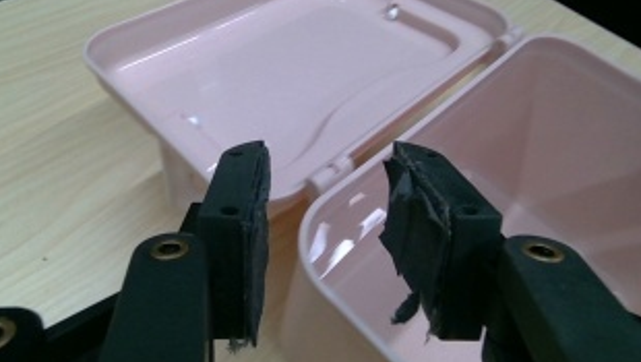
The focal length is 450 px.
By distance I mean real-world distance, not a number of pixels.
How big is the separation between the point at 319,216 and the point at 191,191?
0.108 metres

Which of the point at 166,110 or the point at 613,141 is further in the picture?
the point at 613,141

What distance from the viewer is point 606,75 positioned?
0.258m

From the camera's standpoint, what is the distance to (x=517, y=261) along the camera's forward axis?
0.070 metres

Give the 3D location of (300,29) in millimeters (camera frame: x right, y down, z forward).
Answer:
(-13, -98, 287)

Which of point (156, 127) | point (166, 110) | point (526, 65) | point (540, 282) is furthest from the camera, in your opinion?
point (526, 65)

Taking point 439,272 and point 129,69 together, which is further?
point 129,69

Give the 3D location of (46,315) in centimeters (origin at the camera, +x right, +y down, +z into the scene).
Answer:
(-15.6, 7.7, 24.8)

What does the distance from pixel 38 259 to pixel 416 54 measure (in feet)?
0.869

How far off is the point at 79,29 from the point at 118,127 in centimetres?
12.4

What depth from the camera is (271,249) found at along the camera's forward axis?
0.971 ft

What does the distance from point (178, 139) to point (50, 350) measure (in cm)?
14.9

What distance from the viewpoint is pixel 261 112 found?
0.783ft

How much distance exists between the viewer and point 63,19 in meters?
0.385

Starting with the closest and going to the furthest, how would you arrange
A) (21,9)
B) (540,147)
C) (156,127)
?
(156,127) < (540,147) < (21,9)

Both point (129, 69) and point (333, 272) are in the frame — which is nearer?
point (129, 69)

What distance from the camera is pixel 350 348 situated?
0.166 meters

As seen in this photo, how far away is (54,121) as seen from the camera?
32.2 centimetres

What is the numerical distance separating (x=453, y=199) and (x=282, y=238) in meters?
0.227

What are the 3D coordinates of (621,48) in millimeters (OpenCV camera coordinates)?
(322, -143, 495)

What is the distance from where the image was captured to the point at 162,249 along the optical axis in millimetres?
71

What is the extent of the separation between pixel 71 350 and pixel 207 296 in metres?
0.021

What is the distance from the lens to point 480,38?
281 mm
